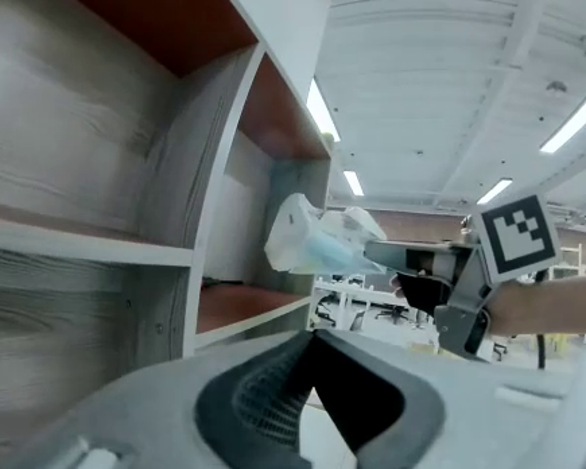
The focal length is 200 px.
i need the depth for point <337, 202>
Answer in cm. Leave out the unit. 513.6
From point <152, 287>, how far is point <224, 108> (cm)? Leave out the unit. 16.3
How far does the camera sit from point <415, 179> (cm)? Leave out the unit. 347.1
Give the depth of point <323, 206> relative to the camera. Answer in cm. Leave out the unit. 37.2
Check whether the distance from the camera to point <152, 287> is below 7 cm. Return a boolean. False
Kindly provide the distance between point <492, 243> and point <323, 206>. Answer in cm. Leave out the unit. 28.1
Identify the one closer to the camera: point <224, 108> or point <492, 243>. point <492, 243>
